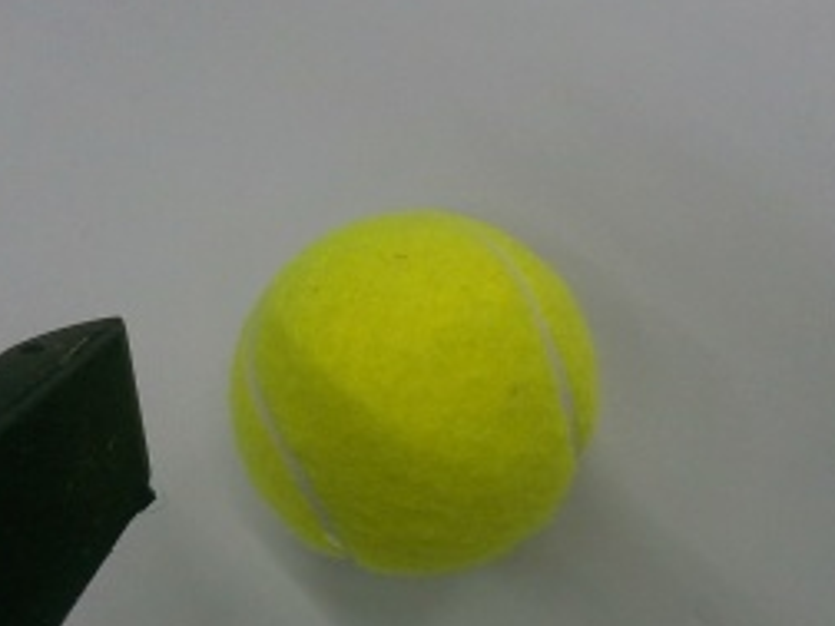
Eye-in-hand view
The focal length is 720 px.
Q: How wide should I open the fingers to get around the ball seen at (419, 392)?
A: Maybe 2.5 in.
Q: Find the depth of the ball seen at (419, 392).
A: Roughly 4.2 in from the viewpoint.
